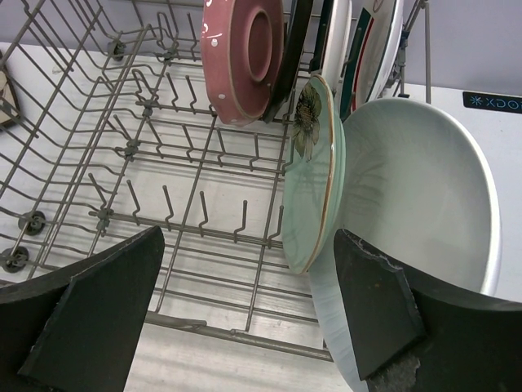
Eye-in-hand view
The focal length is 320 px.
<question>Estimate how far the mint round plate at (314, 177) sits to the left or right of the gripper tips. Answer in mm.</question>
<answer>That's 61 millimetres right.</answer>
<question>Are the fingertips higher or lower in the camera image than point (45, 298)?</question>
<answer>The fingertips are higher in the camera image.</answer>
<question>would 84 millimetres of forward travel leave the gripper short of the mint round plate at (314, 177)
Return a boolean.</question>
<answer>true</answer>
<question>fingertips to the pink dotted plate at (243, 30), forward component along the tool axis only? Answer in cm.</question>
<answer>26.8 centimetres.</answer>
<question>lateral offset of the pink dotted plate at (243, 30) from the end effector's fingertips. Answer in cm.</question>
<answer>1.4 centimetres left, roughly.</answer>
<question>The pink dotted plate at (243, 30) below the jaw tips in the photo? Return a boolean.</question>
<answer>False.</answer>
